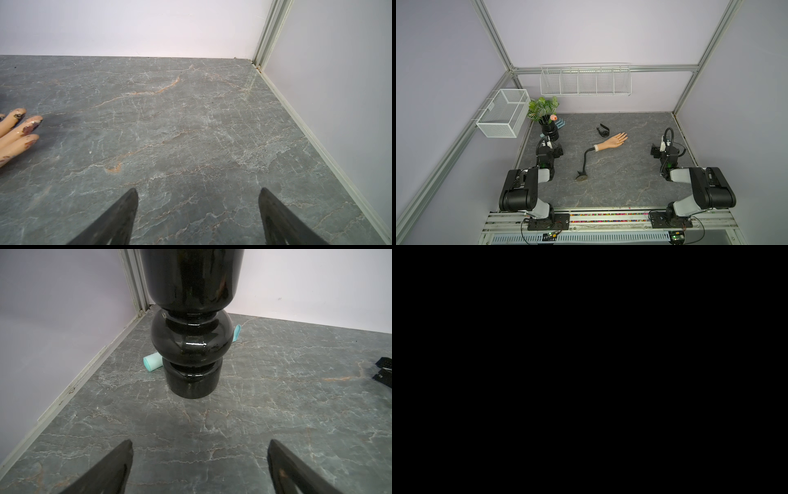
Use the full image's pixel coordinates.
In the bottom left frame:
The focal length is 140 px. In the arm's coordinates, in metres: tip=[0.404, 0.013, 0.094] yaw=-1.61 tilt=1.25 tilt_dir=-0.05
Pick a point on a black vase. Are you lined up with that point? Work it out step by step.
Black vase: pixel (191, 340)
Going straight down, the gripper lands at: (195, 473)
Offset right in the picture ≈ -0.007 m
Offset up in the picture ≈ 0.097 m
Picture right, in the arm's axes = (cos(yaw), sin(yaw)) = (cos(-1.61), sin(-1.61)) = (-0.039, -0.999)
Picture up, in the arm's axes = (-sin(yaw), cos(yaw)) = (0.999, -0.039)
Move = offset right * picture right + offset up * picture up = -0.007 * (-0.039, -0.999) + 0.097 * (0.999, -0.039) = (0.097, 0.003) m
New position = tip + move = (0.404, 0.013) + (0.097, 0.003) = (0.501, 0.016) m
Distance to move = sqrt(0.097^2 + 0.003^2) = 0.097 m
Lined up (within 0.02 m)? 0.097 >= 0.02, so no
